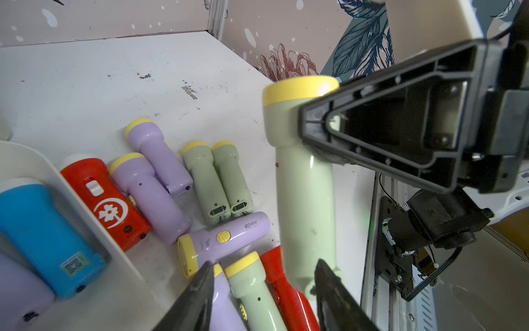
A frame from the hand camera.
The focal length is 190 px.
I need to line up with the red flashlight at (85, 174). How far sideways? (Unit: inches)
7.9 inches to the left.
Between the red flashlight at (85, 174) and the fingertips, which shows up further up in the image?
The red flashlight at (85, 174).
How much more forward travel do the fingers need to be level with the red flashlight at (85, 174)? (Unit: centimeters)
12.0 centimeters.
